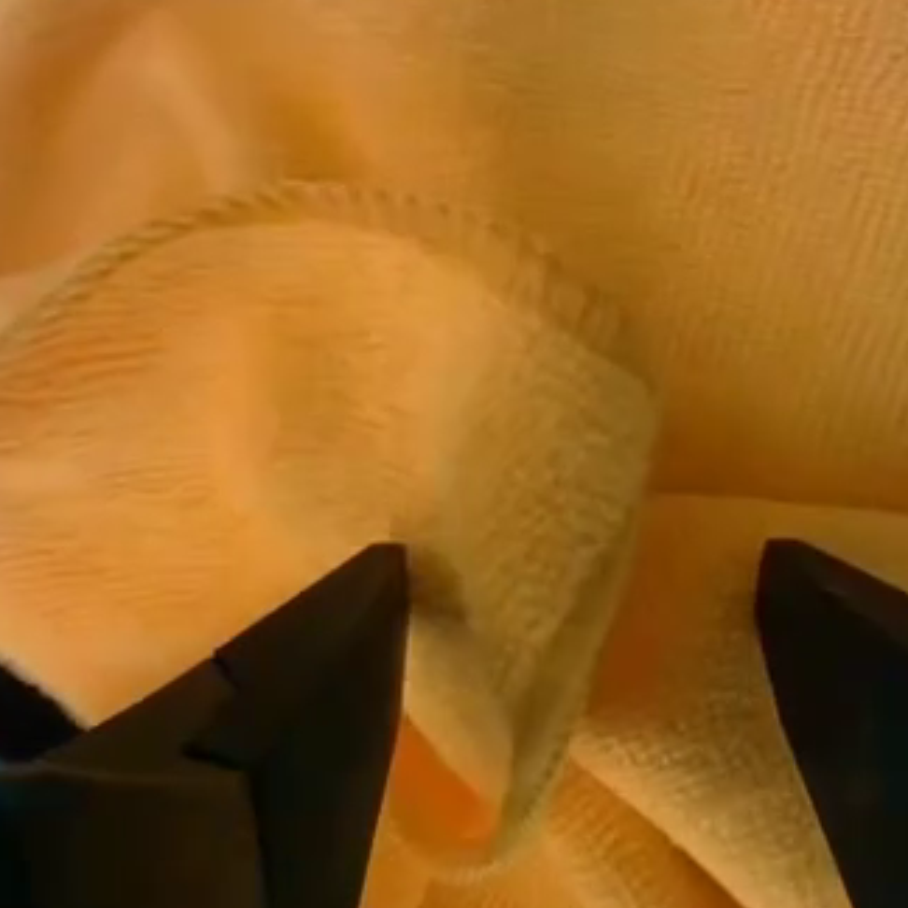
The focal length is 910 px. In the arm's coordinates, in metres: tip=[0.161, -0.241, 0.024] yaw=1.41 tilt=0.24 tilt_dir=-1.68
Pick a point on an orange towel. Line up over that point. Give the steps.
Orange towel: at (508, 480)
Where the gripper would land: (571, 591)
Gap right in the picture ≈ -0.007 m
Gap up in the picture ≈ 0.015 m
Picture right, in the arm's axes = (cos(yaw), sin(yaw)) = (cos(1.41), sin(1.41)) = (0.160, 0.987)
Picture up, in the arm's axes = (-sin(yaw), cos(yaw)) = (-0.987, 0.160)
Move = gap right × picture right + gap up × picture up = -0.007 × (0.160, 0.987) + 0.015 × (-0.987, 0.160) = (-0.016, -0.005) m
Goal = tip + move = (0.161, -0.241) + (-0.016, -0.005) = (0.145, -0.246) m
Distance to move = √((-0.016)² + (-0.005)²) = 0.017 m
Lined up to begin with (within 0.02 m)? 0.017 < 0.02, so yes
